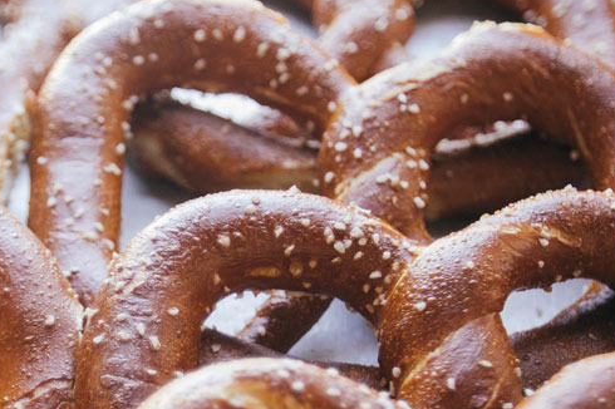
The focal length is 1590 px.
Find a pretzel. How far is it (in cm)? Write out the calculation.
Location: (298, 166)
Edges: (134, 143), (586, 178)
Size in pixels = sqrt((586 - 134)^2 + (178 - 143)^2) = 453 px
Physical size ≈ 10.4 cm
Distance = focal length * physical size / size in pixels = 1590 * 10.4 / 453 = 36.5 cm
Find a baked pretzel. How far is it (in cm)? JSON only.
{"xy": [350, 31], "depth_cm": 38.2}
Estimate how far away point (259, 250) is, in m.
0.314
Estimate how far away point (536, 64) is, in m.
0.349
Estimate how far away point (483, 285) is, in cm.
30.7
